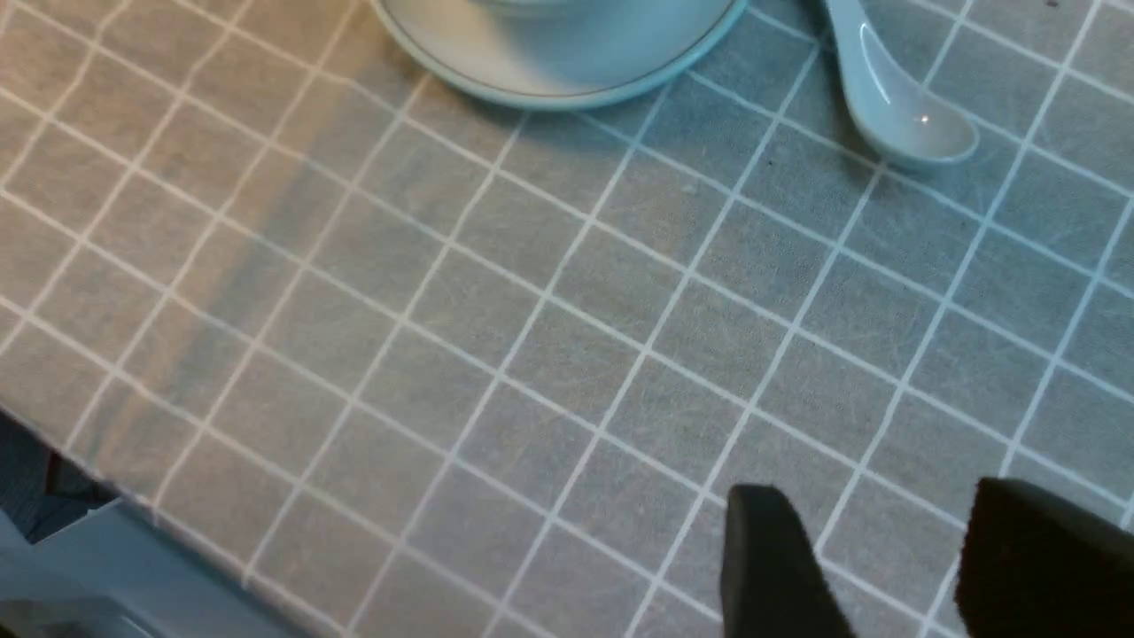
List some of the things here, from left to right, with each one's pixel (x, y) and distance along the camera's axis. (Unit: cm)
1. light blue plate: [604, 52], 34.3 cm
2. white ceramic spoon: [911, 127], 34.0 cm

